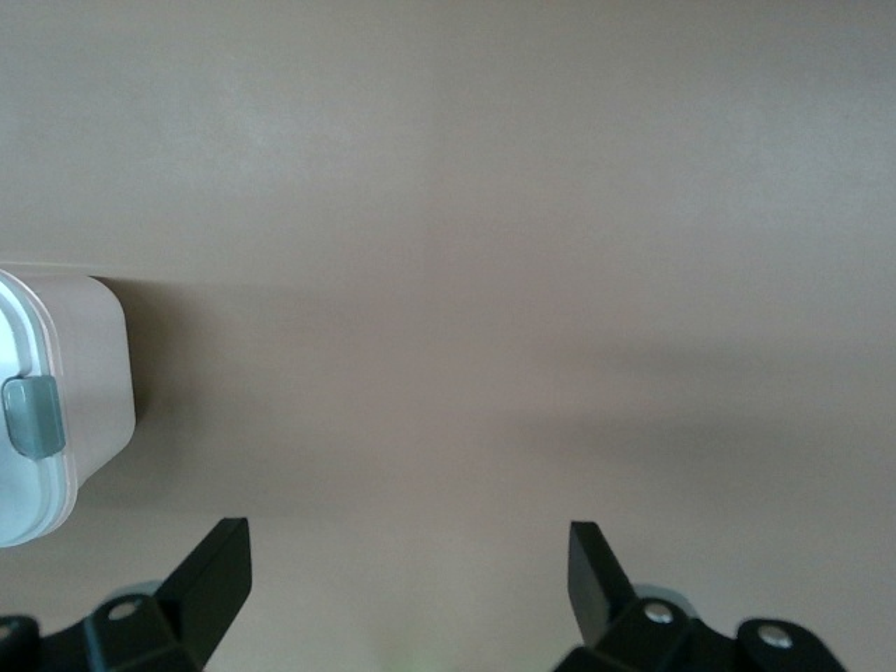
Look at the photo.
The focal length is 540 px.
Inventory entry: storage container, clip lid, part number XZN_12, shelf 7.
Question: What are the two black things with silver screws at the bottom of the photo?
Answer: Gripper fingers

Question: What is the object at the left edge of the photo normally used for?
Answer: It is normally used for storing food or other small items.

Question: How far to the side of the end effector does the box at (84,378) lie? Round it.
Answer: left by 0.31 m

Question: What is the projected distance from the fingertips to the box at (84,378) along the approach direction? Round it.
Answer: about 0.31 m

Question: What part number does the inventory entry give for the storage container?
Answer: The part number given for the storage container is XZN_12.

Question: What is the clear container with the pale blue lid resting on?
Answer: A plain, pale surface

